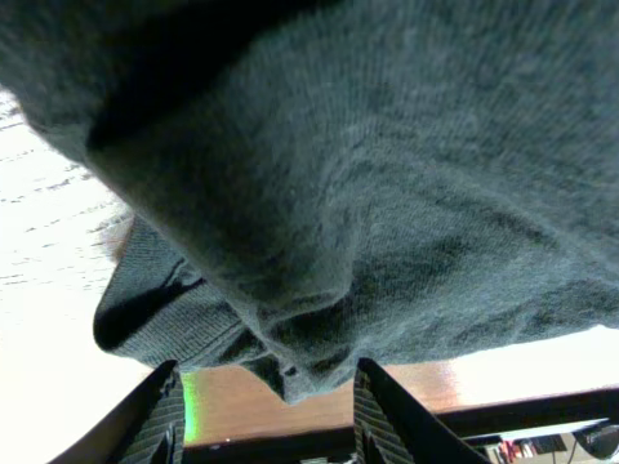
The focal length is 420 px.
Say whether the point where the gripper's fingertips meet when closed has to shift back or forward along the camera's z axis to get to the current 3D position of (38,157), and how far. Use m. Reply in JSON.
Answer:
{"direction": "back", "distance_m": 0.021}

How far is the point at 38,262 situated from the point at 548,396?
368 mm

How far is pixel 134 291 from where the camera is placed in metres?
0.10

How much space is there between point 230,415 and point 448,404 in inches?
6.37

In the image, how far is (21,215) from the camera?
0.09 m

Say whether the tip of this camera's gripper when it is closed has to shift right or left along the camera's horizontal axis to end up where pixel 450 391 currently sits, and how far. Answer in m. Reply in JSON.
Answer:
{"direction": "right", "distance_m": 0.101}

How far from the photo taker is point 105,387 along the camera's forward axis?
0.19 m

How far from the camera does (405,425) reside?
0.07 m

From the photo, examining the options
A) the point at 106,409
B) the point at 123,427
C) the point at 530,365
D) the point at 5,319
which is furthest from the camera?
the point at 530,365

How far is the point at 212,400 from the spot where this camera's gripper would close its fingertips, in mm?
153

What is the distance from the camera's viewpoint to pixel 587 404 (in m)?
0.35

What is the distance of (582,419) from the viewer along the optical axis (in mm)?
351

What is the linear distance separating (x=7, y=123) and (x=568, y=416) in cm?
42.0

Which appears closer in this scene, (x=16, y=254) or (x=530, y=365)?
(x=16, y=254)

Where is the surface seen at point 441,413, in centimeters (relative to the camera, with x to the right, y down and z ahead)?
(10.5, 14.5, 34.4)

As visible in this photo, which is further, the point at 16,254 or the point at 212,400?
the point at 212,400

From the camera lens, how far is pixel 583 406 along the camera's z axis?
1.164 ft

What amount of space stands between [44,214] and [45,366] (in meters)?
0.10

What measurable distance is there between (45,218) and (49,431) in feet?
0.75

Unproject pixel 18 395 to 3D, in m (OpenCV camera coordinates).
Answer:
(-0.135, 0.076, 0.182)

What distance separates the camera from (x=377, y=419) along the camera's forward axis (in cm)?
7.6

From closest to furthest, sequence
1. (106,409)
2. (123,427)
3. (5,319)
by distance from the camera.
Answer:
(123,427), (5,319), (106,409)

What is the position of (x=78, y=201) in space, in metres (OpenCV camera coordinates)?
(-0.050, -0.007, 0.086)

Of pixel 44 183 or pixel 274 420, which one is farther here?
pixel 274 420

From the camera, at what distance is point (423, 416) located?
68mm

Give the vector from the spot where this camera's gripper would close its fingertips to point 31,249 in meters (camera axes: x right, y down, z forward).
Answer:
(-0.058, -0.030, 0.002)

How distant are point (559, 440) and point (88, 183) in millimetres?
451
